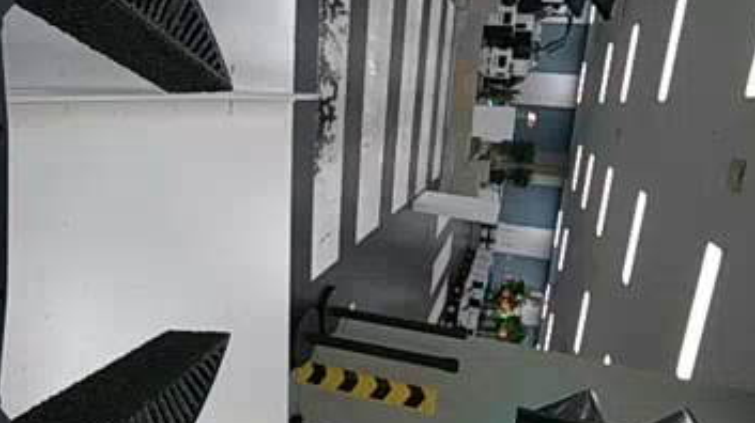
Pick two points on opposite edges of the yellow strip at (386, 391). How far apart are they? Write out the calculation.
True size: about 78.2 cm
Edges: (297, 373), (435, 402)
Size in the image = sqrt((435 - 297)^2 + (402 - 373)^2) = 141 px
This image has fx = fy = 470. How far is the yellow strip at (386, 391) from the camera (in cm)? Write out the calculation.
Distance = focal length * true size / size in the image = 470 * 78.2 / 141 = 260.7 cm
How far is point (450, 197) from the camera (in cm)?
533.0
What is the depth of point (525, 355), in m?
2.961
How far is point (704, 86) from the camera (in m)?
4.405
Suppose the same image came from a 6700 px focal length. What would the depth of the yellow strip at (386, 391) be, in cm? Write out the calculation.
Distance = focal length * true size / size in the image = 6700 * 78.2 / 141 = 3715.9 cm
